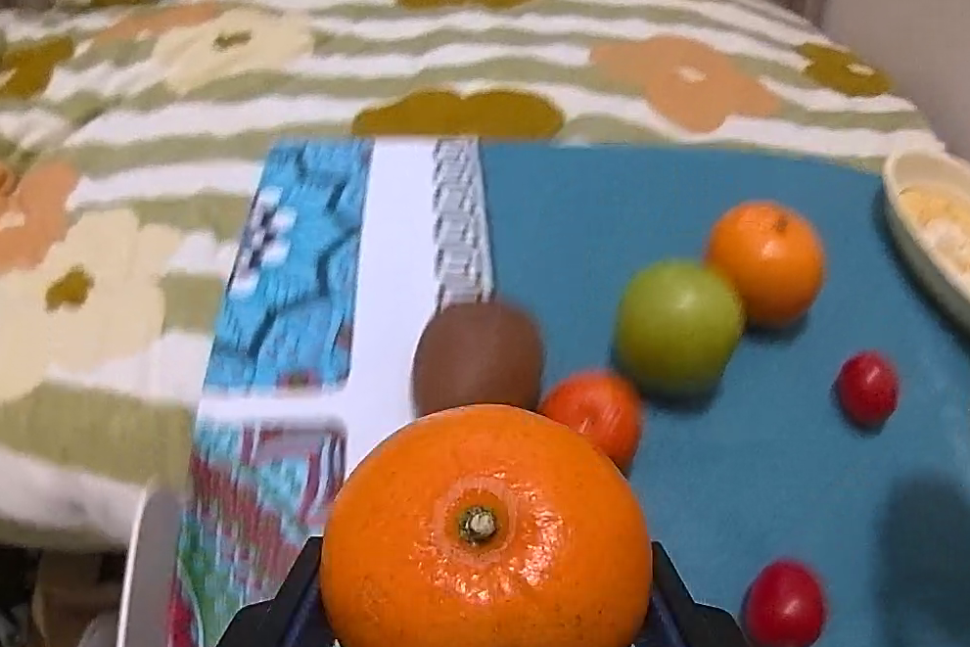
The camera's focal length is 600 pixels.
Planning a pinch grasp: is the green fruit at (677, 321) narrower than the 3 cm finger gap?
no
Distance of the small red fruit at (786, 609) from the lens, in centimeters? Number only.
17.6
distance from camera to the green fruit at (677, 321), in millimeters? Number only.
216
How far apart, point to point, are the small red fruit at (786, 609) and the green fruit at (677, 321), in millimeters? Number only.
111
